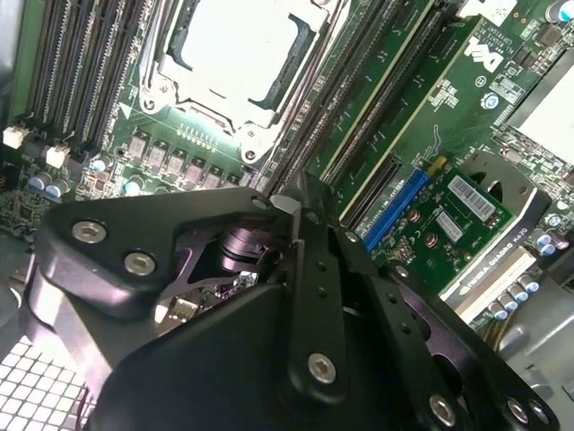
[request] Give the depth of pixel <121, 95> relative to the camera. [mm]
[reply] around 175 mm
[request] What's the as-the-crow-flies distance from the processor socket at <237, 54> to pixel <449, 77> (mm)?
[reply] around 103 mm
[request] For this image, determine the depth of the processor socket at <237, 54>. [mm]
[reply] around 160 mm
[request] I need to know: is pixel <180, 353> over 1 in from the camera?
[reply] yes
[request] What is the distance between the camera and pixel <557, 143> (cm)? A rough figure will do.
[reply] around 18 cm
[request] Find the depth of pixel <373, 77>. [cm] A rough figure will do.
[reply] around 16 cm
